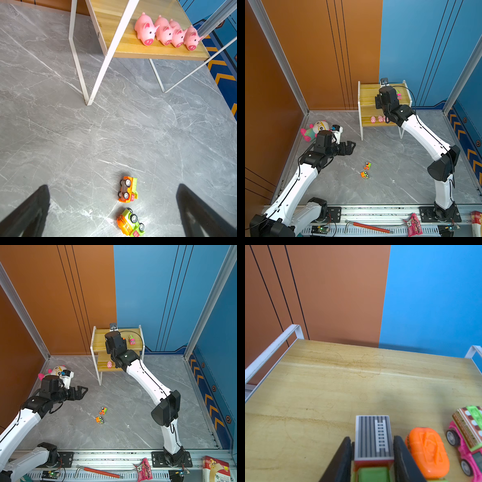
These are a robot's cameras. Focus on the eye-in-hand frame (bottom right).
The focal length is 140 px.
Prompt: Am I, at my fingertips, closer than 3.7 centimeters to the pink truck at (480, 445)? Format: JSON
Response: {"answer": false}

Prompt: How far are the gripper fingertips from the ladder-topped truck at (373, 428)? Report lengths in centimetres. Format: JSON
Response: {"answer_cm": 0.9}

Prompt: Which way and how far, on each of its three axes, should the hand travel to reach the orange truck at (428, 454)? Report lengths in centimetres. Format: JSON Count left and down and forward as positive.
Response: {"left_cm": -3.6, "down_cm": 0.2, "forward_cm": -0.5}

